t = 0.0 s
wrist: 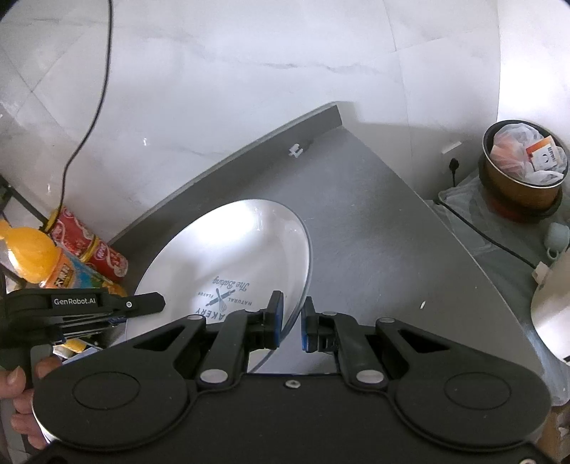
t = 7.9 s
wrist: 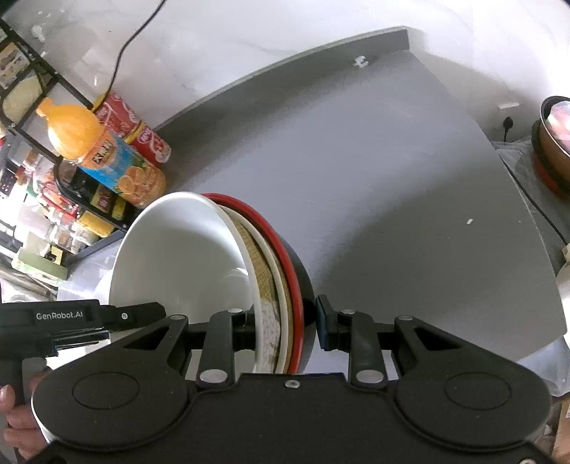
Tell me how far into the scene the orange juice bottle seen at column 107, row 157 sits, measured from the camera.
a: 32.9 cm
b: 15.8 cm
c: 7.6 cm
a: 32.9 cm
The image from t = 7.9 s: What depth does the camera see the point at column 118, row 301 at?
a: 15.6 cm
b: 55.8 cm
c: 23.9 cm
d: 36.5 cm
a: 15.6 cm
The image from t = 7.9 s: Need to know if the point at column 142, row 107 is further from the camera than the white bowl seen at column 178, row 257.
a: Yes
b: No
a: Yes
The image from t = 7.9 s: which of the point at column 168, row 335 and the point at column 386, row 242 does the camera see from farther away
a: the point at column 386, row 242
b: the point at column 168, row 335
a: the point at column 386, row 242
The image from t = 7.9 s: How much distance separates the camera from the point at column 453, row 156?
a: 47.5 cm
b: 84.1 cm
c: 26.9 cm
c: 26.9 cm
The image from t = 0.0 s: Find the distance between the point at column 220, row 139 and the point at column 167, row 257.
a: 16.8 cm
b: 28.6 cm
b: 28.6 cm
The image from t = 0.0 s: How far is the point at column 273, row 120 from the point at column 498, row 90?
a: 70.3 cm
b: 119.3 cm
a: 70.3 cm
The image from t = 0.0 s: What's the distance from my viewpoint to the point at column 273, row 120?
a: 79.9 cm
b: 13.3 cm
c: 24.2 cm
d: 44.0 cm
d: 44.0 cm
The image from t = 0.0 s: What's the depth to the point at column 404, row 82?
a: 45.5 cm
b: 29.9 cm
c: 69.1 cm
a: 45.5 cm
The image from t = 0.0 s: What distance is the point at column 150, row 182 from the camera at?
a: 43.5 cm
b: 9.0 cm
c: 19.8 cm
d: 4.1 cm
a: 43.5 cm
